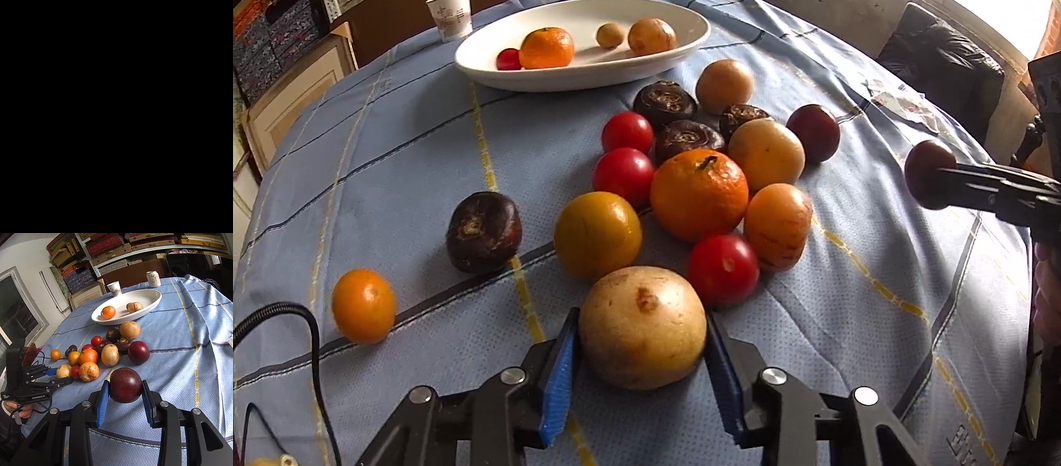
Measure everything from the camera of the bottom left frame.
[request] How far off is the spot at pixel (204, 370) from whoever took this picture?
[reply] 0.127m
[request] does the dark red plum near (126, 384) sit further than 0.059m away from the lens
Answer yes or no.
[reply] yes
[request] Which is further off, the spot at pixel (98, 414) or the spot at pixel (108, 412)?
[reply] the spot at pixel (108, 412)
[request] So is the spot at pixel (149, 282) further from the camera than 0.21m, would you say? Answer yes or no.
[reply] yes
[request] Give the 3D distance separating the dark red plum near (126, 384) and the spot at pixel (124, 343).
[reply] 0.127m
